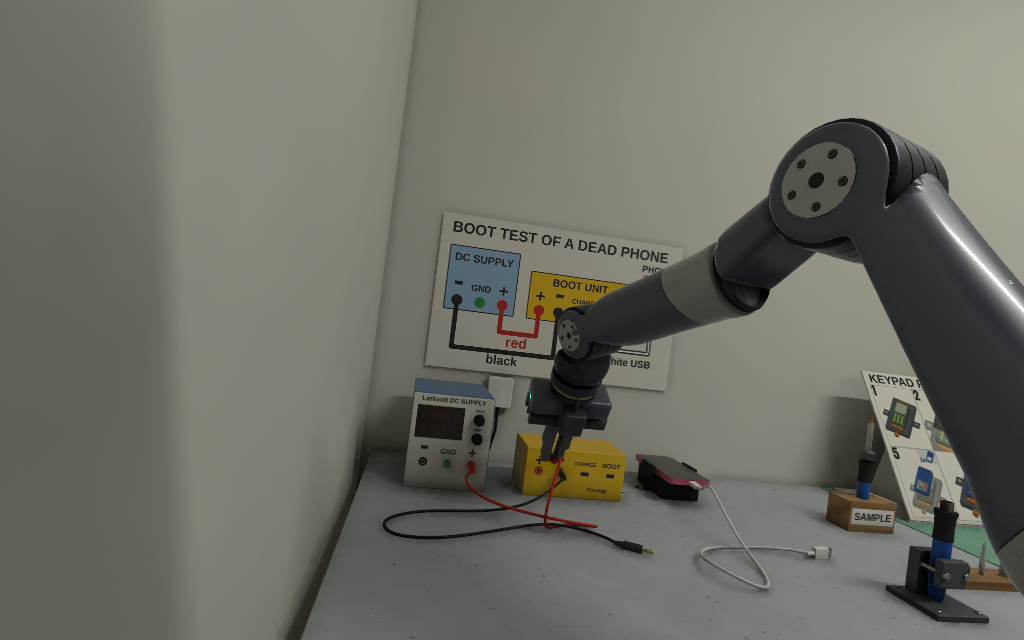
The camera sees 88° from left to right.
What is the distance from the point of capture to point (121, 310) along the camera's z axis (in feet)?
0.51

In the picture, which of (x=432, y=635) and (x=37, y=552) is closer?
(x=37, y=552)

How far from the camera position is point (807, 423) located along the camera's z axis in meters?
1.18

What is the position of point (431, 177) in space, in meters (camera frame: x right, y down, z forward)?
(-0.156, -0.276, 1.037)

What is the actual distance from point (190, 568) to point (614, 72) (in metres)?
1.11

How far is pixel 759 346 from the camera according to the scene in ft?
3.79

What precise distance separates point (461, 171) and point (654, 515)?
710 mm

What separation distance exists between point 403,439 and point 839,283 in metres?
1.00

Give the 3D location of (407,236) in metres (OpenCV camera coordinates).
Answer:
(-0.202, -0.161, 1.032)

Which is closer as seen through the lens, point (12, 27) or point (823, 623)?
point (12, 27)

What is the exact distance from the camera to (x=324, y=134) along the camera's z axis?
1.258 ft

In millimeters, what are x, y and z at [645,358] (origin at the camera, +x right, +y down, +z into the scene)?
(277, 80, 1109)

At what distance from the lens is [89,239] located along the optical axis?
136 mm

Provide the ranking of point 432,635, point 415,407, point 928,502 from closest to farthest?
point 432,635, point 415,407, point 928,502

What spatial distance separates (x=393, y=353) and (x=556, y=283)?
0.35 meters

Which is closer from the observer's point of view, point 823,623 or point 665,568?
point 823,623

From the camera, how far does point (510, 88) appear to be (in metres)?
1.06

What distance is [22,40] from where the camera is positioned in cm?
10.7

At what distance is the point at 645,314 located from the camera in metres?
0.56

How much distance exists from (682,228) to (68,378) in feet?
3.65

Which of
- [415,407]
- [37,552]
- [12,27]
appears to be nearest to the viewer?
[12,27]

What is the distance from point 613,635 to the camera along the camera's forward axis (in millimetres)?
491

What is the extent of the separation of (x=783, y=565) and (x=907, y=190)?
545 millimetres
